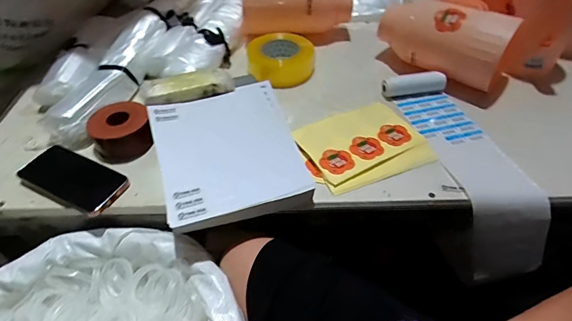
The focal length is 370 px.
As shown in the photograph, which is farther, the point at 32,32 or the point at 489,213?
the point at 32,32

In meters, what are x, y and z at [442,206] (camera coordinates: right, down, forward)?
(0.231, 0.069, 0.545)

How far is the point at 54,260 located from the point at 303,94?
0.487m

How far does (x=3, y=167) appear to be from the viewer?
1.981 ft

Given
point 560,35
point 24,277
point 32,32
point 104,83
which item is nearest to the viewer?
point 24,277

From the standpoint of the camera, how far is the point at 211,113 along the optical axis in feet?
2.108

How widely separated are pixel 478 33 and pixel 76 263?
29.90 inches

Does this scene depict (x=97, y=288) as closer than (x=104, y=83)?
Yes

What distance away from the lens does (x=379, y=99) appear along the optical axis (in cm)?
73.3

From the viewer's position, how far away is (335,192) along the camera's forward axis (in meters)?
0.550

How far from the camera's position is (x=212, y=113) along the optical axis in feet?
2.106

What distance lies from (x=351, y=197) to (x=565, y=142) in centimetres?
47.6

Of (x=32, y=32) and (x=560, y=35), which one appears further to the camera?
(x=32, y=32)

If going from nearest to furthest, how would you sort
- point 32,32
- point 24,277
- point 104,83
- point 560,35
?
point 24,277, point 104,83, point 560,35, point 32,32

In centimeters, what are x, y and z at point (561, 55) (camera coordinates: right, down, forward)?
(57.8, -22.1, 77.4)

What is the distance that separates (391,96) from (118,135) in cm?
49.4

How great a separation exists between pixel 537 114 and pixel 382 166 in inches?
14.57

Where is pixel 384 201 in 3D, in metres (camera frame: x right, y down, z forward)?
(0.146, 0.061, 0.548)

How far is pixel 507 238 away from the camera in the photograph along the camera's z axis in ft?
1.842

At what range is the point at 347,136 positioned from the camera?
0.628 metres

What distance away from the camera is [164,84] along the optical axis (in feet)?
2.119

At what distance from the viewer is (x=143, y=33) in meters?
0.745

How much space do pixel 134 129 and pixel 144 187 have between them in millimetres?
99
